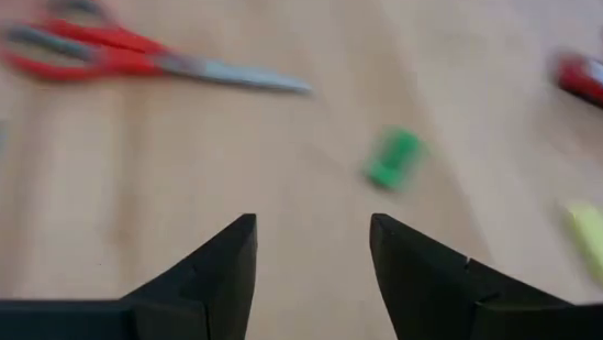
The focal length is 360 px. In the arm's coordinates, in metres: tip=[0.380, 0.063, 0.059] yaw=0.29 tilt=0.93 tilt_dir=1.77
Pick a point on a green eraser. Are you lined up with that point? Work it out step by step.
Green eraser: at (394, 157)
Spot straight below the gripper: (281, 284)
Error right in the image ≈ 0.068 m
Error up in the image ≈ 0.074 m
Image right, in the arm's axes = (cos(yaw), sin(yaw)) = (cos(0.29), sin(0.29)) = (0.958, 0.286)
Image up, in the arm's axes = (-sin(yaw), cos(yaw)) = (-0.286, 0.958)
Move = error right × image right + error up × image up = 0.068 × (0.958, 0.286) + 0.074 × (-0.286, 0.958) = (0.044, 0.090) m
Goal = tip + move = (0.380, 0.063) + (0.044, 0.090) = (0.424, 0.153) m
Distance to move = √(0.044² + 0.090²) = 0.100 m
Lined up (within 0.02 m)? 0.100 ≥ 0.02, so no
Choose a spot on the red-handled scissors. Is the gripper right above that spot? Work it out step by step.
Red-handled scissors: at (77, 47)
Spot straight below the gripper: (281, 284)
Error right in the image ≈ -0.128 m
Error up in the image ≈ 0.134 m
Image right, in the arm's axes = (cos(yaw), sin(yaw)) = (cos(0.29), sin(0.29)) = (0.958, 0.286)
Image up, in the arm's axes = (-sin(yaw), cos(yaw)) = (-0.286, 0.958)
Move = error right × image right + error up × image up = -0.128 × (0.958, 0.286) + 0.134 × (-0.286, 0.958) = (-0.161, 0.092) m
Goal = tip + move = (0.380, 0.063) + (-0.161, 0.092) = (0.219, 0.155) m
Distance to move = √((-0.161)² + 0.092²) = 0.185 m
Lined up (within 0.02 m)? 0.185 ≥ 0.02, so no
